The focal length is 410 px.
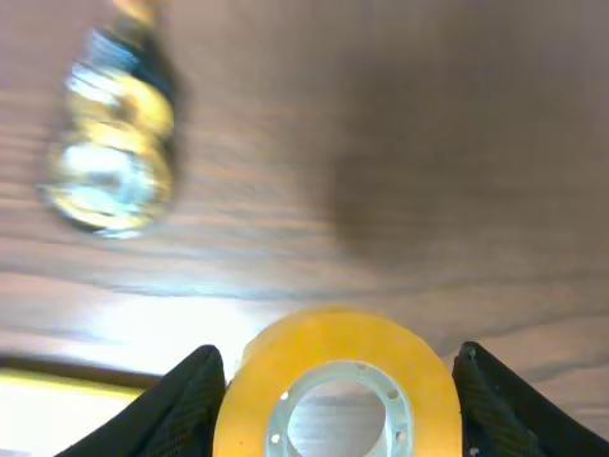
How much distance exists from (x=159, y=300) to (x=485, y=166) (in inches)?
6.18

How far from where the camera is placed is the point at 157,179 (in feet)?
0.563

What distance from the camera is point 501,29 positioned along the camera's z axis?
0.178 meters

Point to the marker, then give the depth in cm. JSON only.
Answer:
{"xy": [32, 400], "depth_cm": 17.1}

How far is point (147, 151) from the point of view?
0.168 m

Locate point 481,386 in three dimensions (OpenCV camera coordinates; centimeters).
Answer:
(3.3, 3.0, 7.5)

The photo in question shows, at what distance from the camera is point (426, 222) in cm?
18.3

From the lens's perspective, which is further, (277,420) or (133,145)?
(133,145)

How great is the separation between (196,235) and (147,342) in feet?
0.170

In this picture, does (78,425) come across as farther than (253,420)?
Yes

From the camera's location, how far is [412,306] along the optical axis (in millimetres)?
185

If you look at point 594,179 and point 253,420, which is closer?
point 253,420

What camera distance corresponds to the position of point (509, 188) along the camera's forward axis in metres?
0.182

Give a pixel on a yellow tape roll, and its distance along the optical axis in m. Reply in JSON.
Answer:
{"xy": [338, 337], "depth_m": 0.081}

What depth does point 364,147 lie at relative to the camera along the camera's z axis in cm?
18.1

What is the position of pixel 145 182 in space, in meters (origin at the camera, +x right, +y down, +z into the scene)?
(-0.063, -0.018, 0.168)

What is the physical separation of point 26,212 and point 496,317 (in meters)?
0.213

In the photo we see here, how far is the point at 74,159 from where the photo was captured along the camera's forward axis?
17.0cm

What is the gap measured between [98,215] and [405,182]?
13.0 centimetres
